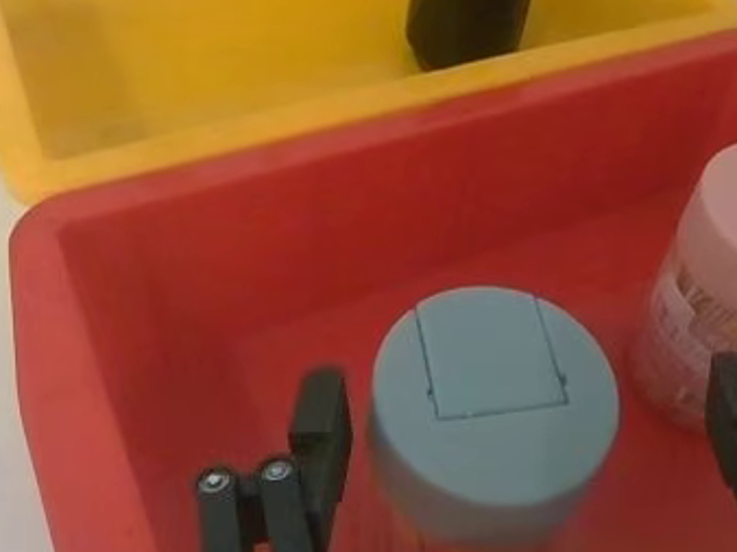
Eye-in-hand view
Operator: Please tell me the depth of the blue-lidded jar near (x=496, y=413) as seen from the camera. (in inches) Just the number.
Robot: 6.6
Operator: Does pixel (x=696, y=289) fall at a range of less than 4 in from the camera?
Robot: no
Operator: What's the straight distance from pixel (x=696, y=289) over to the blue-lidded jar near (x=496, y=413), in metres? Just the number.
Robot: 0.074
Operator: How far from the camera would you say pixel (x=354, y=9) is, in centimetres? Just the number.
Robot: 37.7
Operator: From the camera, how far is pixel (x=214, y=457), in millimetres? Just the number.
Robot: 247
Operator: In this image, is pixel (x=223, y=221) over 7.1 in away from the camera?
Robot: yes
